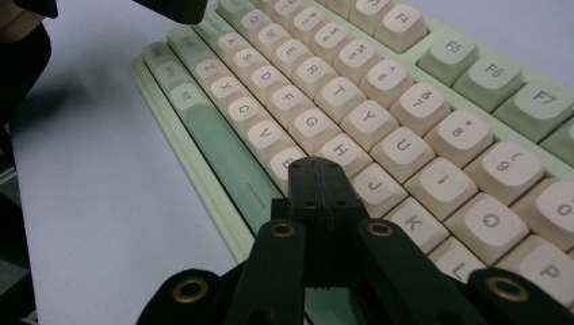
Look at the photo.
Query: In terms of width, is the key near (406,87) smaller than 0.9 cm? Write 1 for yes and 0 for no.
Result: 0
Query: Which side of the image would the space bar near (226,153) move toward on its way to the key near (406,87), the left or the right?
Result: Right
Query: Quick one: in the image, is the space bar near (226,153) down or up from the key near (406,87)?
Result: Down
